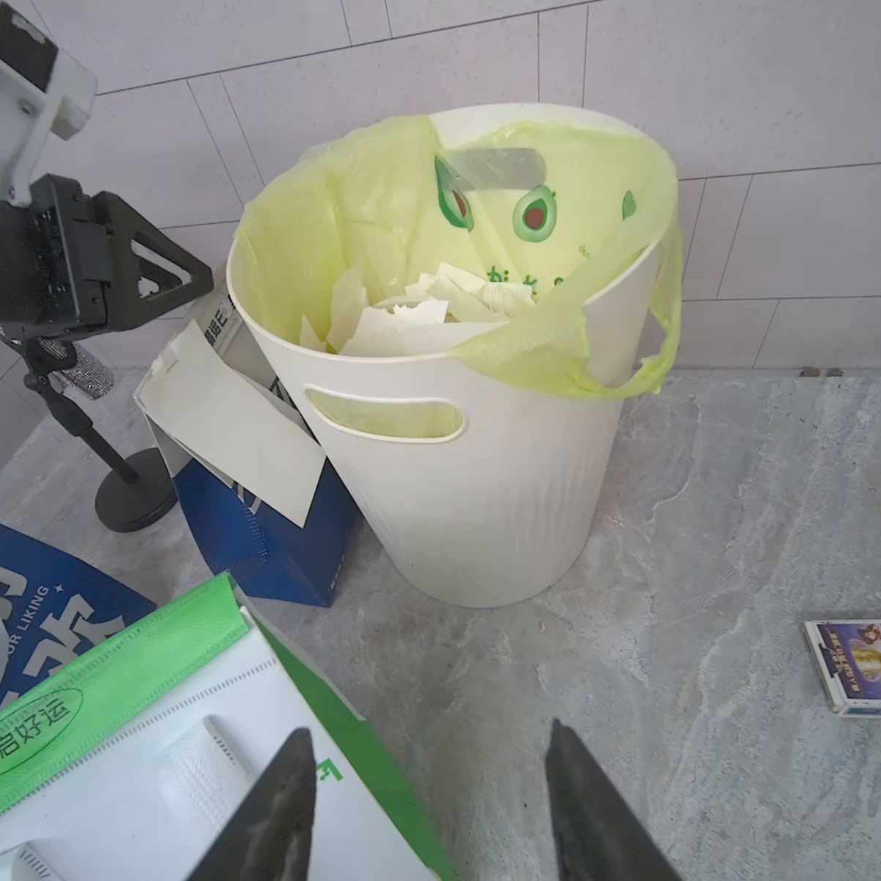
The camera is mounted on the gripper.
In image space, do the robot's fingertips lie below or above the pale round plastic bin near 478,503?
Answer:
below
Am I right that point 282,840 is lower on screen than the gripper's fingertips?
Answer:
yes
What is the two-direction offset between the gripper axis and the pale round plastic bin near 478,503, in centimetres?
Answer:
right 2.9 centimetres, then down 7.5 centimetres
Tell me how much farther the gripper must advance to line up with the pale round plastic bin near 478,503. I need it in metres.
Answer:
0.214 metres
